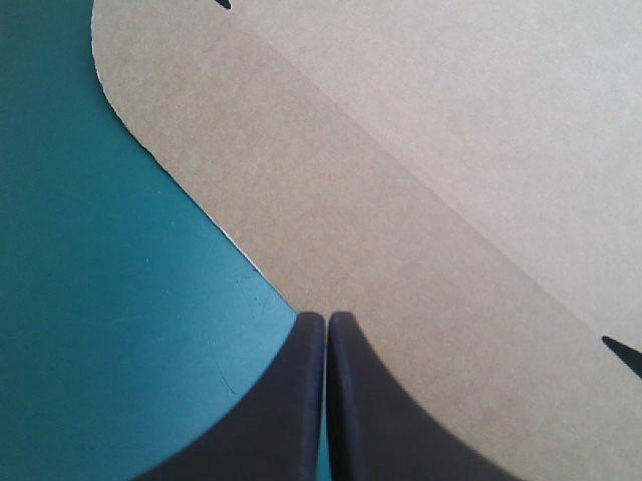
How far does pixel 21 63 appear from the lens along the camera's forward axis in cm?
32.9

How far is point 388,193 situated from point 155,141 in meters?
0.147

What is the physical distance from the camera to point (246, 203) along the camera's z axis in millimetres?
292

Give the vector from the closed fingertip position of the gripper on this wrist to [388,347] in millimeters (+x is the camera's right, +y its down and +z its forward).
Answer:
(35, 37, 141)

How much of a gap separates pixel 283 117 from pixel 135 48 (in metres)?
0.112

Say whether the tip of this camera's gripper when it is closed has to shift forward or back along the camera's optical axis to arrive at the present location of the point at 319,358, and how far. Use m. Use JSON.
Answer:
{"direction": "back", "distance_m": 0.027}

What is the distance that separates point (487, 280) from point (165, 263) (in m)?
0.180

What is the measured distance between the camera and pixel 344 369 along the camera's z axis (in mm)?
91

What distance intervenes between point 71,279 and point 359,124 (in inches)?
7.48

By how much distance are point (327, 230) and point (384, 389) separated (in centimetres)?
20.2

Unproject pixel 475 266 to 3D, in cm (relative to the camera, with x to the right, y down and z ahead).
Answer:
(8.7, 2.7, 27.8)

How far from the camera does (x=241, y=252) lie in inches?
11.14

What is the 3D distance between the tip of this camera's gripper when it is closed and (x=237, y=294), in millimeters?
161

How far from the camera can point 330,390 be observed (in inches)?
3.92

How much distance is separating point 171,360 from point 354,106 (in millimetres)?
185

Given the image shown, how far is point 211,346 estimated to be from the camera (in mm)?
265

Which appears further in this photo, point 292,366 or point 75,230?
point 75,230

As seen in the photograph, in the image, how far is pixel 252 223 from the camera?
0.288 m

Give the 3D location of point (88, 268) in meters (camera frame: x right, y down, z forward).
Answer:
(-0.130, 0.029, 0.280)

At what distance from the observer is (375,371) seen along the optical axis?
3.55 inches

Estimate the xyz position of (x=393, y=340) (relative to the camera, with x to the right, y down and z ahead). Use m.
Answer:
(0.039, 0.066, 0.264)

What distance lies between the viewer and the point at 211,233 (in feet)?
0.945

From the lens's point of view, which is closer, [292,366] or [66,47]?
[292,366]

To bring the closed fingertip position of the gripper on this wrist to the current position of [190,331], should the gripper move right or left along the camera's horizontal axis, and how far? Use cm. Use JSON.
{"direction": "left", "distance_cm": 7.1}

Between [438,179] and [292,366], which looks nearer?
[292,366]
